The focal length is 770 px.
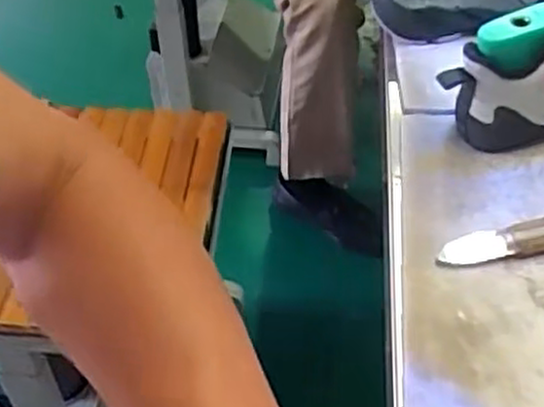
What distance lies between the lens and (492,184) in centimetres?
61.2

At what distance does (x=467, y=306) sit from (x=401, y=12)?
13.30 inches

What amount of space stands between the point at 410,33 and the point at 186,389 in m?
0.513

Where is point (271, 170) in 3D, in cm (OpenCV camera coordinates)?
(-0.2, -7.1, 163.5)

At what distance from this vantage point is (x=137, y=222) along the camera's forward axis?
37.7cm

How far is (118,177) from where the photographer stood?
388 mm

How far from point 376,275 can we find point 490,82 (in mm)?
945

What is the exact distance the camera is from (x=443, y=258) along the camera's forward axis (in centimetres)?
55.8

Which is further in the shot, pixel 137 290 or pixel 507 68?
pixel 507 68

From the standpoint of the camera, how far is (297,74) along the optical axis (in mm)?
1337

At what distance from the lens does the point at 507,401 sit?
48.6 cm

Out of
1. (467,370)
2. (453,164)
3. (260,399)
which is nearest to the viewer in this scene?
(260,399)

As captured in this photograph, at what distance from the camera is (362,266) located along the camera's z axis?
59.58 inches

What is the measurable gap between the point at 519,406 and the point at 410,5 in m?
0.418

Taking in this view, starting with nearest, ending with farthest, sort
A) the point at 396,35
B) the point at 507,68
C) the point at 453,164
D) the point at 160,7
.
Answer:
1. the point at 507,68
2. the point at 453,164
3. the point at 396,35
4. the point at 160,7

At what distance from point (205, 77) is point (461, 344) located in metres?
1.208

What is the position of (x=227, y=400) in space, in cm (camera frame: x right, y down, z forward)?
(-1.9, 8.4, 33.4)

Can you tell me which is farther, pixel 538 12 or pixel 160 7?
pixel 160 7

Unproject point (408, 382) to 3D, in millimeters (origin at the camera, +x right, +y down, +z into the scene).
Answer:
(86, 113, 494)

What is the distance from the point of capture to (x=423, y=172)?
2.083 feet

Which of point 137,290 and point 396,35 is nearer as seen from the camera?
point 137,290

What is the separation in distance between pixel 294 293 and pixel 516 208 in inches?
39.82

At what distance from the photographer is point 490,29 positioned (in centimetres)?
58.0
